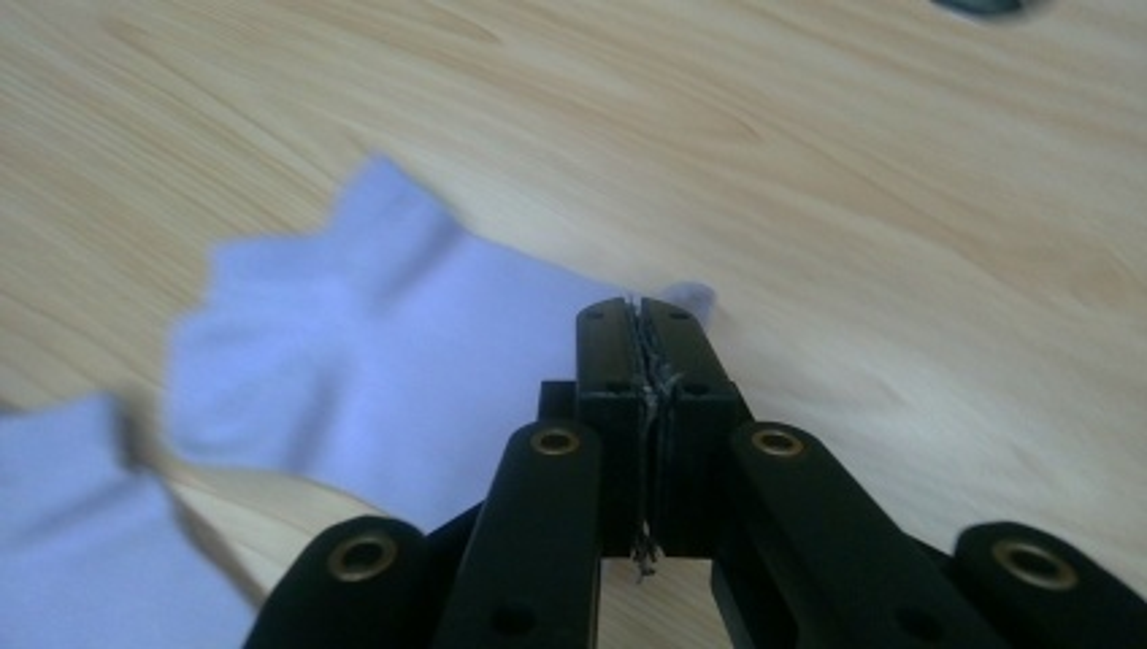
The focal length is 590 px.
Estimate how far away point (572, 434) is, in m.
0.072
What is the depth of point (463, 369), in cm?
16.8
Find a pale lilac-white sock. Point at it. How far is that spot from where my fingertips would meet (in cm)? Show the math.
Where the fingertips would meet: at (618, 369), depth: about 11.2 cm
Pale lilac-white sock: at (369, 350), depth: about 17.1 cm
Ahead = object depth - fingertip depth = 17.1 - 11.2 = 5.9 cm
Right of the fingertips: about -6.8 cm
Down from the fingertips: about -0.1 cm
Total distance = sqrt(ahead^2 + right^2 + down^2) = sqrt(5.9^2 + (-6.8)^2 + (-0.1)^2) = 9.0 cm
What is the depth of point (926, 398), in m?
0.159
